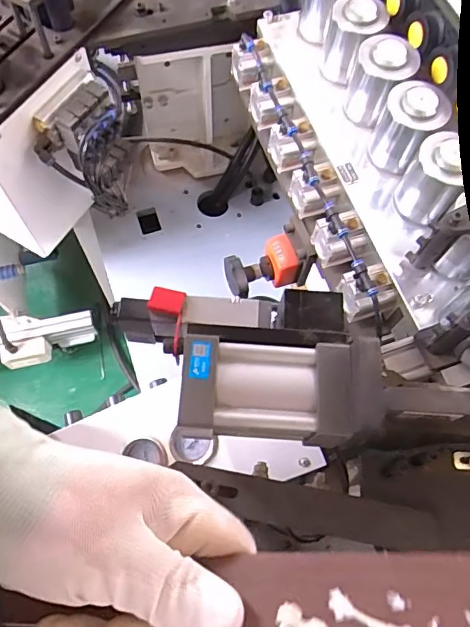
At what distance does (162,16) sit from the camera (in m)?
0.642

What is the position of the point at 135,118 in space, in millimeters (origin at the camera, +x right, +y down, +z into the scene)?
(-175, -345, 867)

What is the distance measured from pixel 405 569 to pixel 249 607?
6.5 cm

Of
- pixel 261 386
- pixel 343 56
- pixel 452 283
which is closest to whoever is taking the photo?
pixel 261 386

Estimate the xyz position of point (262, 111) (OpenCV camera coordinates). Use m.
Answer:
(0.036, -0.259, 0.629)

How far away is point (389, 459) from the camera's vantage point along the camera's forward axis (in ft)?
1.399

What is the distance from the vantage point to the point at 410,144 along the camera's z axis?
1.732 ft

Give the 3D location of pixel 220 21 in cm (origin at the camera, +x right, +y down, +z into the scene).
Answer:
(-1.9, -39.1, 65.6)

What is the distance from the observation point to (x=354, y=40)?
1.850ft

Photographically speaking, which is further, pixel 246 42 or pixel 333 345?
pixel 246 42

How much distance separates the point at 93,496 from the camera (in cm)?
19.6

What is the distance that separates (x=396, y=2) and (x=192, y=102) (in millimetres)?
373

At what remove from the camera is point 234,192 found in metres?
0.919

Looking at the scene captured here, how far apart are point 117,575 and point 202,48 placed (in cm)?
68.7

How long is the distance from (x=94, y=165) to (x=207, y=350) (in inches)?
15.02

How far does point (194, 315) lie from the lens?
0.420 meters

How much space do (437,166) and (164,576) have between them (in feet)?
1.477

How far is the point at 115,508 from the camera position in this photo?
0.197m

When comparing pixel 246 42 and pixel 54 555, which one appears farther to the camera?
pixel 246 42

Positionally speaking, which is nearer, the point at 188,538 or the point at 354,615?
the point at 354,615

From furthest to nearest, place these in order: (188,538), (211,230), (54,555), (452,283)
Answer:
(211,230), (452,283), (188,538), (54,555)

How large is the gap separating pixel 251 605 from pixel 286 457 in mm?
356

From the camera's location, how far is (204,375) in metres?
0.390
